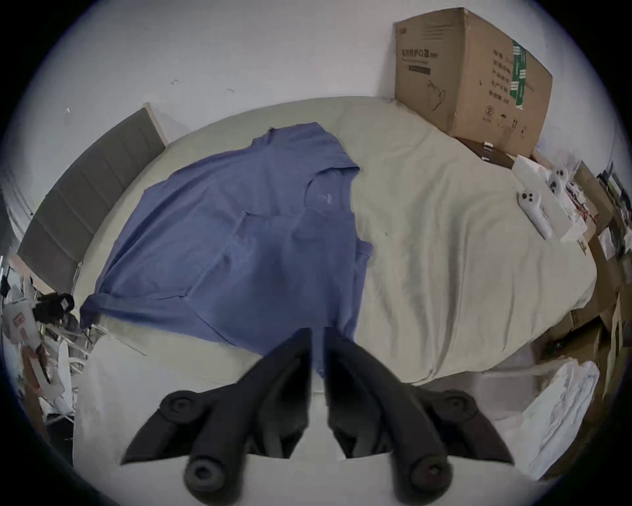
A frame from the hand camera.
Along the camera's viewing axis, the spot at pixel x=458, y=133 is 0.424 meters out.
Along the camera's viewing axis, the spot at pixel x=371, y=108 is 0.590 meters out.
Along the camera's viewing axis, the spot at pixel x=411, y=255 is 0.214 meters out.
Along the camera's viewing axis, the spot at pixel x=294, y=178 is 0.331 meters out.
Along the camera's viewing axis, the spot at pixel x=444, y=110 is 0.414 meters out.
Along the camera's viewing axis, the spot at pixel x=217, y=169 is 0.403 meters out.
